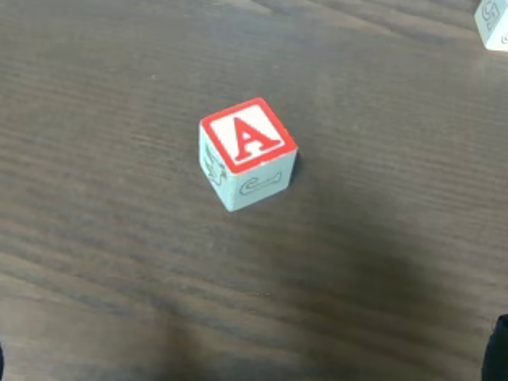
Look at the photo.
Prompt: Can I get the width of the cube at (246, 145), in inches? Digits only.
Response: 1.5

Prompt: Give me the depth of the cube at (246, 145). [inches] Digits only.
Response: 8.1

